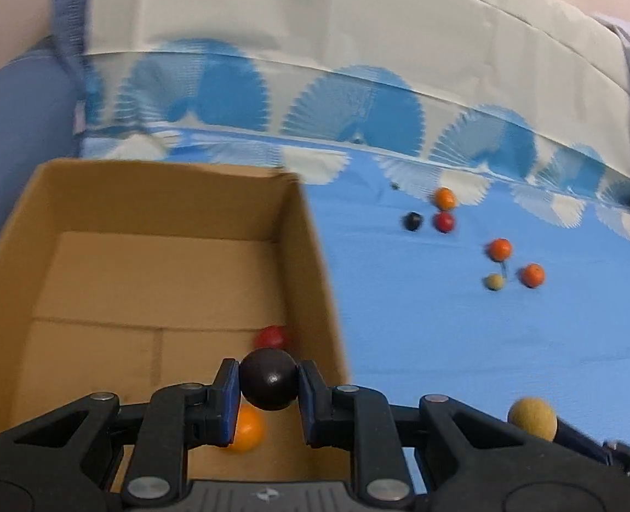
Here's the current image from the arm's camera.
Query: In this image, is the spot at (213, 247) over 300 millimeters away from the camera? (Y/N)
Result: Y
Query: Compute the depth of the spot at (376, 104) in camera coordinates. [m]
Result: Approximately 0.694 meters.
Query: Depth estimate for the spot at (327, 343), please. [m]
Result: 0.303 meters, roughly.
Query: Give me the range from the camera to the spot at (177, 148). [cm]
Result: Around 63.3 centimeters.
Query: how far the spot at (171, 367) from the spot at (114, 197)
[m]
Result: Straight line: 0.200 meters.
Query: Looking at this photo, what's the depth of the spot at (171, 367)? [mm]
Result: 347 millimeters or so.
